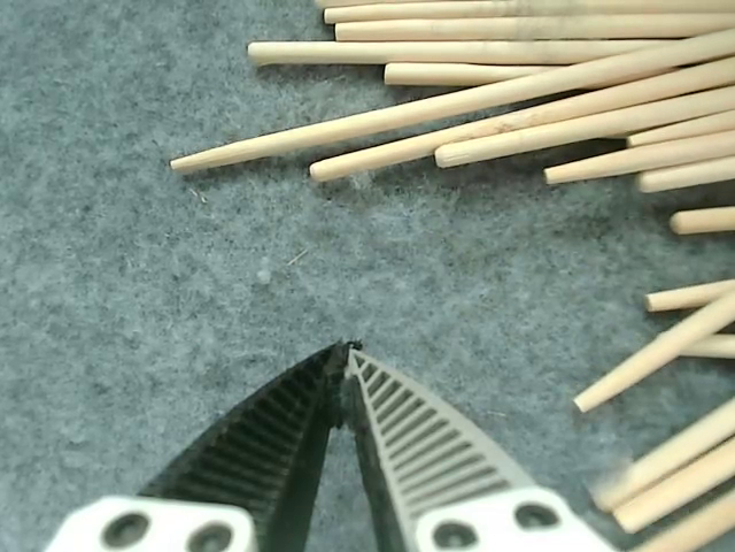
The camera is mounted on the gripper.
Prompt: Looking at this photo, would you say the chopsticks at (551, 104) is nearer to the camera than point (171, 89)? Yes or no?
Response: Yes.

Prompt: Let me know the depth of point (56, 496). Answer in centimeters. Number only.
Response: 14.8

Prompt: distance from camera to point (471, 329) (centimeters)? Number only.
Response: 13.3

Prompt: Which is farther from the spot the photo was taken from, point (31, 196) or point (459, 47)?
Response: point (31, 196)

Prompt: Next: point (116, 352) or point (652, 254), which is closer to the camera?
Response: point (652, 254)

